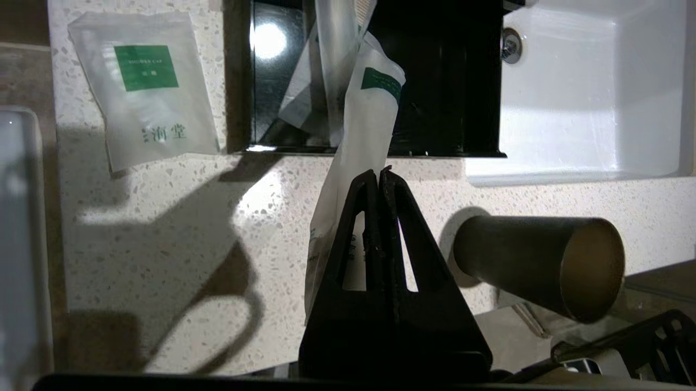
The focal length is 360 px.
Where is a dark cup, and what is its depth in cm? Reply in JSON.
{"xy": [539, 263], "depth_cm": 25.7}
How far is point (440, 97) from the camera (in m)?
0.314
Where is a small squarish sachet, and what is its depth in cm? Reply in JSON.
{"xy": [144, 86], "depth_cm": 21.3}
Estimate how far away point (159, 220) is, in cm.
23.4
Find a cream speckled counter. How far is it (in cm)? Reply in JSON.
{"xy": [180, 256], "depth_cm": 24.1}
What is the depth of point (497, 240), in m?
0.295
